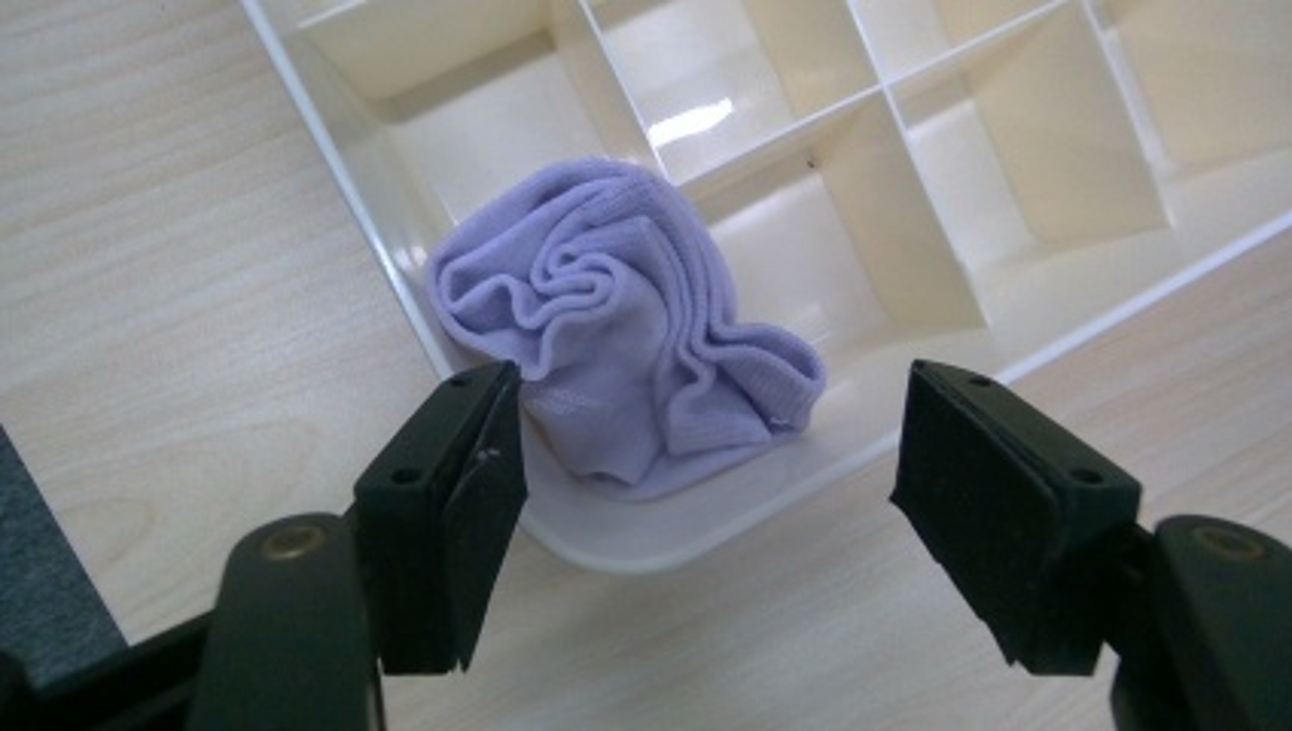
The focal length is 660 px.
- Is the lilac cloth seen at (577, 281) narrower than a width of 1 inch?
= No.
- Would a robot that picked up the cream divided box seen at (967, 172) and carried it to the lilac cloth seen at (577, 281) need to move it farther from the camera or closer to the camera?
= closer
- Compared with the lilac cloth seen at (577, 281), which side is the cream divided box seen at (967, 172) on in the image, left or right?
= right
